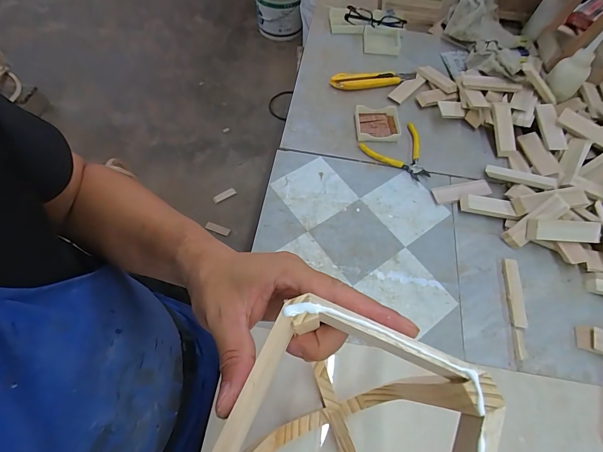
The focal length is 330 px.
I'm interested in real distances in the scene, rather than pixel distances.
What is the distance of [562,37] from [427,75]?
14.29 inches

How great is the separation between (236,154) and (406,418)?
129.8 centimetres

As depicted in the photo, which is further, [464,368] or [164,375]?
[164,375]

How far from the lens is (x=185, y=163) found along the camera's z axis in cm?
142.3

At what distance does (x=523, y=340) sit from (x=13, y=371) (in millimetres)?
526

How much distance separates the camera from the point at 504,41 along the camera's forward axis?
28.89 inches

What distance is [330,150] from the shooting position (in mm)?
561

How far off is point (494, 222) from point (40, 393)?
0.574 m

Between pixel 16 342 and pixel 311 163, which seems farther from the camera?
pixel 311 163

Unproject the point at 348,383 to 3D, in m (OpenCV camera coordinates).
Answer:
(0.056, 0.187, 0.390)

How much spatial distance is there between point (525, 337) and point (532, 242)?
0.150 metres

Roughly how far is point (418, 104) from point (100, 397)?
2.084 feet

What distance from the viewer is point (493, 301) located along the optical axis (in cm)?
45.2

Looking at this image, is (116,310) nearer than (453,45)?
Yes

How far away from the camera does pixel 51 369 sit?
0.737 feet

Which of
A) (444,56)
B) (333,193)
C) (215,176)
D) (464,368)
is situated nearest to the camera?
(464,368)

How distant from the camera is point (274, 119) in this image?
4.915ft

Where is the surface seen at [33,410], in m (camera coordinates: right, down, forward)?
(-0.171, 0.118, 0.209)

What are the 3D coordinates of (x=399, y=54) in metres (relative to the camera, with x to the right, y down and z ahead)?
(0.200, -0.351, 0.671)

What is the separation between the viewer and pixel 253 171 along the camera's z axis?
56.64 inches

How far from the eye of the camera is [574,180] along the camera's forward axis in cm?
50.5

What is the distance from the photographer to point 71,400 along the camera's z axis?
0.784 ft

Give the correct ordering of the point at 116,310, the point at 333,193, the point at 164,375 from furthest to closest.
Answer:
the point at 333,193 > the point at 164,375 > the point at 116,310
